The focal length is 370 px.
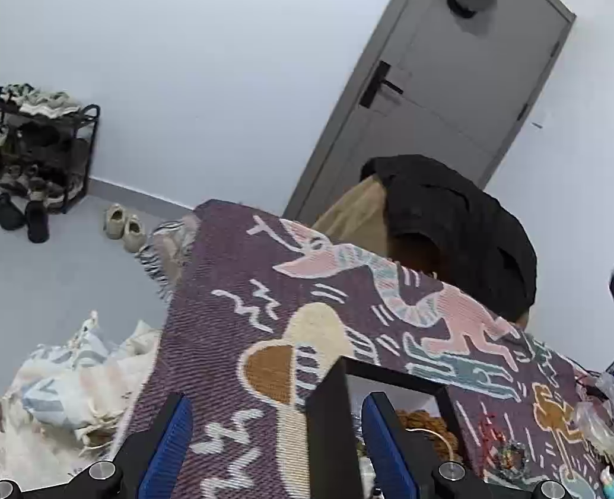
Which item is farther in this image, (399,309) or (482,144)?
(482,144)

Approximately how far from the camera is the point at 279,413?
25.0 cm

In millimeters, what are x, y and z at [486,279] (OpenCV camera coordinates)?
(387, 53, 718)

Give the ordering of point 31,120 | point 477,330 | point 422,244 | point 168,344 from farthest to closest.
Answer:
point 31,120 > point 422,244 > point 477,330 > point 168,344

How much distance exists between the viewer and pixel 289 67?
57.76 inches

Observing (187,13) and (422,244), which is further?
(187,13)

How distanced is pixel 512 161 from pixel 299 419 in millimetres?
1842

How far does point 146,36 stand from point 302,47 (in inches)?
26.95

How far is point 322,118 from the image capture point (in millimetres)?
1602

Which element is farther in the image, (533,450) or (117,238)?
(117,238)

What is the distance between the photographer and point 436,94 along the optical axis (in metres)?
1.550

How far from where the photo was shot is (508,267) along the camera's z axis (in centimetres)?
72.7

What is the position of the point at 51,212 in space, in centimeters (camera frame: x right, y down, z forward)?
(-117.1, -21.6, 139.8)

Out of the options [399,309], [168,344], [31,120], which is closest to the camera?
[168,344]

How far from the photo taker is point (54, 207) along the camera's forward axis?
138.7 centimetres

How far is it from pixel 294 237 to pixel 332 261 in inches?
2.29

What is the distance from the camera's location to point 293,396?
0.271 m

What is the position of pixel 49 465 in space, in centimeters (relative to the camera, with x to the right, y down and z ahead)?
(-30.2, 24.4, 29.3)

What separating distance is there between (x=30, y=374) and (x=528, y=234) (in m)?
1.718

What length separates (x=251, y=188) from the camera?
1.750 meters

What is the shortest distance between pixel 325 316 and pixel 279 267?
0.267ft

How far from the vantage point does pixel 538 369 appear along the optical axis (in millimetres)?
535

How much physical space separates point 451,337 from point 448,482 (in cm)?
45.0
